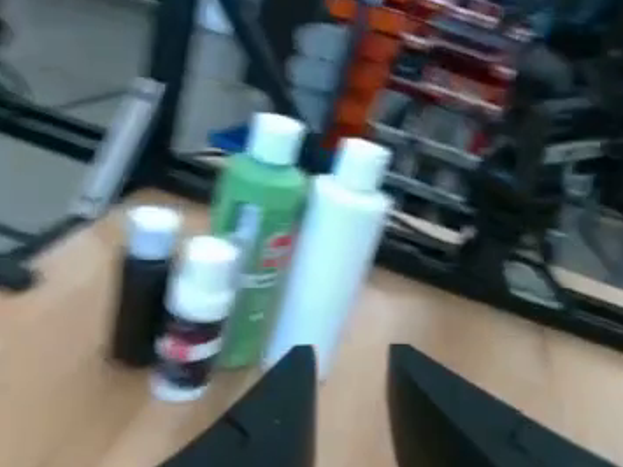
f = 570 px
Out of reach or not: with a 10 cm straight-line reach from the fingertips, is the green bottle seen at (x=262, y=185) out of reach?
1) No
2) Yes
2) Yes
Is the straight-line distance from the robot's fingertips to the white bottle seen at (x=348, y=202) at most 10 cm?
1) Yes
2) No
2) No
